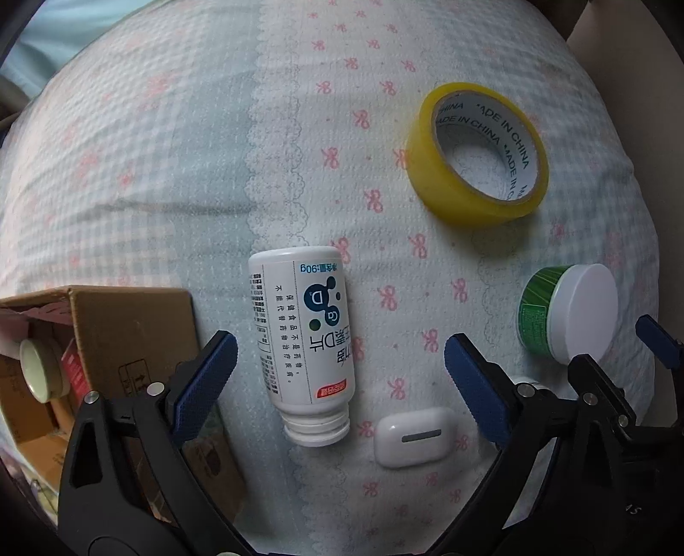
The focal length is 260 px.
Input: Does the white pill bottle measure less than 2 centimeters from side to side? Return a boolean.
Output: false
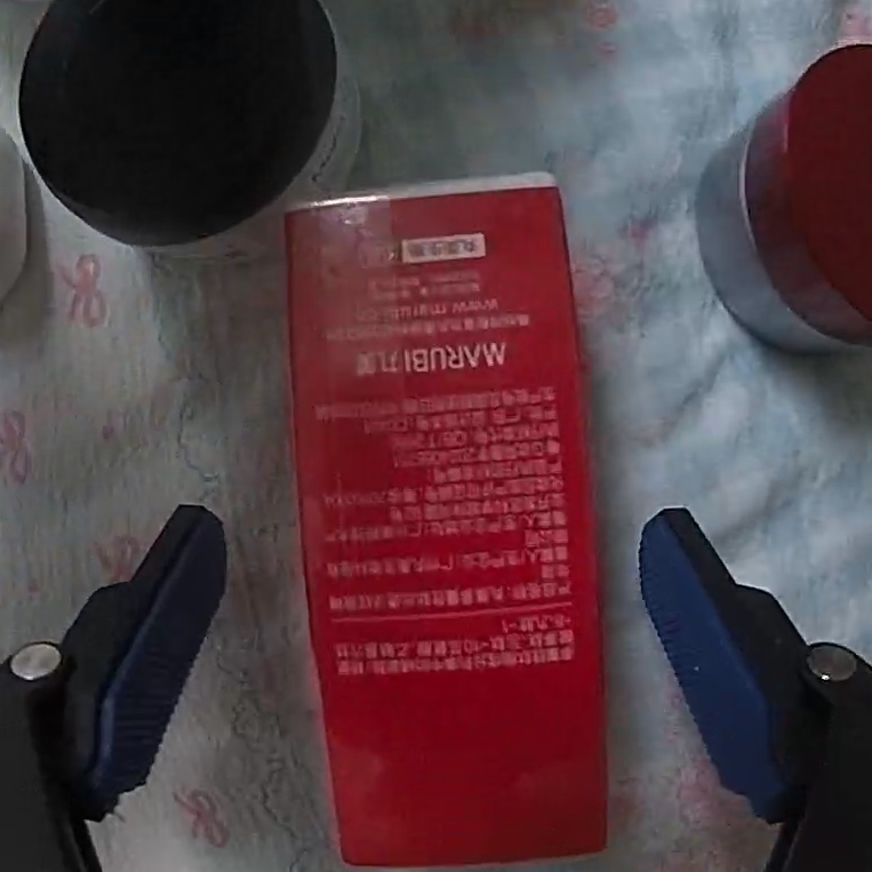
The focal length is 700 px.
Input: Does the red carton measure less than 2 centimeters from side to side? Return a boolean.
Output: false
